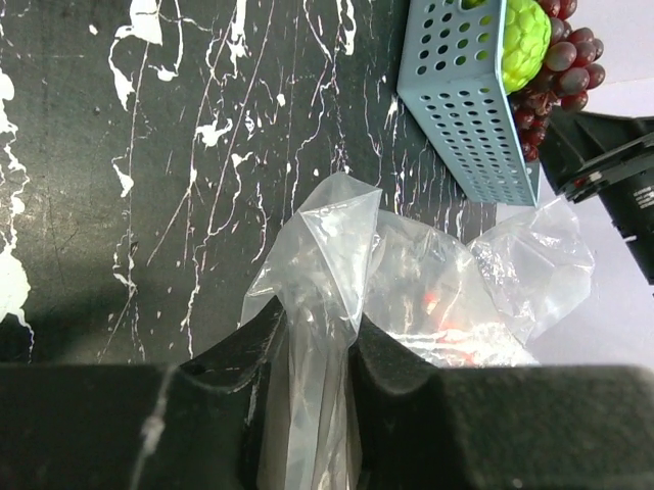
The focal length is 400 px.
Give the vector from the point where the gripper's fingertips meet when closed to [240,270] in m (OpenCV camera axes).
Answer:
(-0.037, -0.008, 0.046)

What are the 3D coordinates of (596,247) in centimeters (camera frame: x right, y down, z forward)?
(47.0, -0.1, 67.3)

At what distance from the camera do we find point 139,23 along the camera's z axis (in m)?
0.15

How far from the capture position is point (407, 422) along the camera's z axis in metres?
0.05

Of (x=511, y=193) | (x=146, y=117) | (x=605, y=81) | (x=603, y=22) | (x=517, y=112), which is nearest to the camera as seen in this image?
(x=146, y=117)

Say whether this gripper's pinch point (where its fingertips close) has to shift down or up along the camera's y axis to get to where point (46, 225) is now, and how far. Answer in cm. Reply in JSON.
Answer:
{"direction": "up", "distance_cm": 2.6}

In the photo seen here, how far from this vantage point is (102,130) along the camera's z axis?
13.7 cm

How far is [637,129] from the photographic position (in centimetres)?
36.6

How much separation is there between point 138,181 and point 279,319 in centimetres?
8.1

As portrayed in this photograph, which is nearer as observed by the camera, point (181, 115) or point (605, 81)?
point (181, 115)

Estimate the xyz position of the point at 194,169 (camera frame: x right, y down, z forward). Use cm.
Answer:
(-5.3, -3.3, 17.0)

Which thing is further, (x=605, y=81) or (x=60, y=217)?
(x=605, y=81)

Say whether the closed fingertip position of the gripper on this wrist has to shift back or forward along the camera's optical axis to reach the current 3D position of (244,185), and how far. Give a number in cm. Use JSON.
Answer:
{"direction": "forward", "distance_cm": 4.6}

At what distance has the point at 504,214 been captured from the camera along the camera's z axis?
758 mm

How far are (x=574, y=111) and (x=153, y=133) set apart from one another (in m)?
0.36

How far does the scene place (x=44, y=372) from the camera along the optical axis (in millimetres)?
33

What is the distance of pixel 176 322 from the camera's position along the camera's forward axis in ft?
0.54

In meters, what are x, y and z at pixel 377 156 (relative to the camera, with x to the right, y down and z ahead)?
(0.045, -0.071, 0.311)

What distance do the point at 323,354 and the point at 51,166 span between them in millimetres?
104

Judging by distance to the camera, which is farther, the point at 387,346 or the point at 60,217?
the point at 60,217

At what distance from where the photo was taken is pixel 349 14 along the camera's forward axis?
0.27 m

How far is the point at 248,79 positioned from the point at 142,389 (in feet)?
0.60

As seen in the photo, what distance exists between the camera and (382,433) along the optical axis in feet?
0.20

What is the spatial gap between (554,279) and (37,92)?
1.595 feet

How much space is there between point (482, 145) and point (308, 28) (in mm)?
222

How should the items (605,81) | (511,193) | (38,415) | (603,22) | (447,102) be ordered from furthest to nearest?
(605,81) > (603,22) > (511,193) > (447,102) > (38,415)

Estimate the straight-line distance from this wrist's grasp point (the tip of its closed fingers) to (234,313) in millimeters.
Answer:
60
